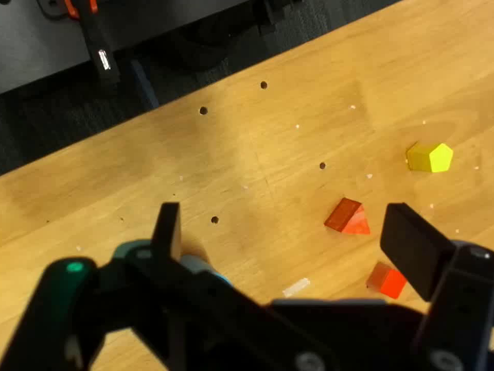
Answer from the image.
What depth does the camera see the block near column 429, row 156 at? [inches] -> ~19.4 inches
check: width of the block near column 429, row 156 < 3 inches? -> yes
